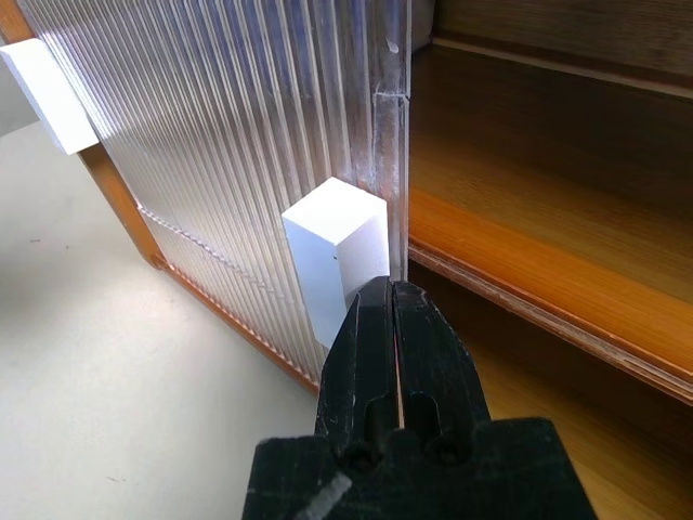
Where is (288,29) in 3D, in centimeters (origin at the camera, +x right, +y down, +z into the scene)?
(-1.4, -5.9, 10.8)

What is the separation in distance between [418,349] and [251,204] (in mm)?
114

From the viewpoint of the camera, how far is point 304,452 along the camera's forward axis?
63 millimetres

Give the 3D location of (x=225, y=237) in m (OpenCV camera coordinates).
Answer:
(-0.055, -0.011, 0.204)

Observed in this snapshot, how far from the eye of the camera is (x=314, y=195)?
0.114 metres

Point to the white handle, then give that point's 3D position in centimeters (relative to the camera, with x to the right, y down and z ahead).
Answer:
[331, 255], at (-0.2, -0.1, 10.1)

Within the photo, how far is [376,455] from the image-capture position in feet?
0.210

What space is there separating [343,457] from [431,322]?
37 mm

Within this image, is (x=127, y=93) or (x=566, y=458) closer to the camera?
(x=566, y=458)

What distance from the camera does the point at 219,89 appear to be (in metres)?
0.144

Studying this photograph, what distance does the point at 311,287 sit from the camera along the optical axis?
0.391 ft

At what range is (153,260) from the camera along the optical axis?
0.353 meters

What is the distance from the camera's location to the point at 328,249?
0.330 feet

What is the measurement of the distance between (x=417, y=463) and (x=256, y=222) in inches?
5.43

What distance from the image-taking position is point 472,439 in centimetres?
6.3

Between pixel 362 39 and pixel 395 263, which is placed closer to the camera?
pixel 362 39

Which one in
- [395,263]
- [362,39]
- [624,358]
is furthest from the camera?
[624,358]

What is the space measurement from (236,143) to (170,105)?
0.043 metres
